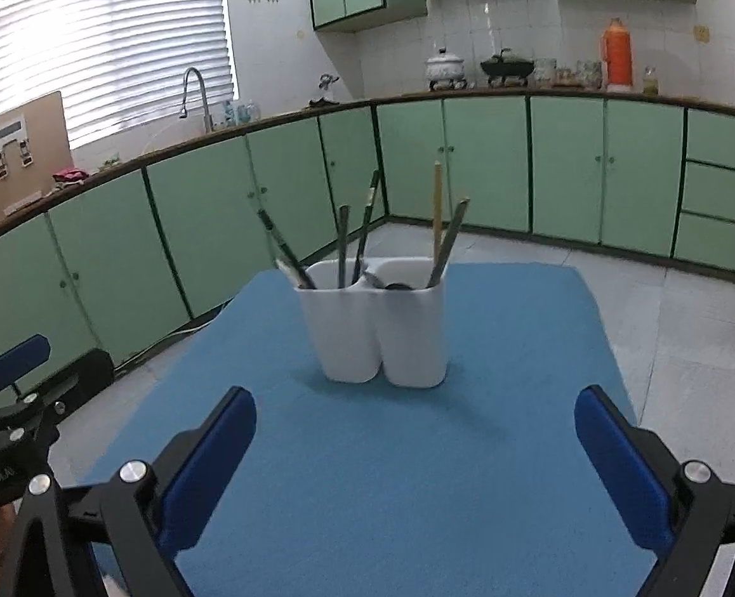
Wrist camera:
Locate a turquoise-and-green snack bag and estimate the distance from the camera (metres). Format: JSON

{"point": null, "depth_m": null}

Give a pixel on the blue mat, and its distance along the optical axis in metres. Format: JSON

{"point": [414, 470], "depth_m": 0.32}

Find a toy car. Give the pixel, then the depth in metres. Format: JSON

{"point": null, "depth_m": null}

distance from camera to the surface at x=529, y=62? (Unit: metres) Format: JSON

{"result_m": 1.60}

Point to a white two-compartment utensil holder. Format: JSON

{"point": [379, 330]}

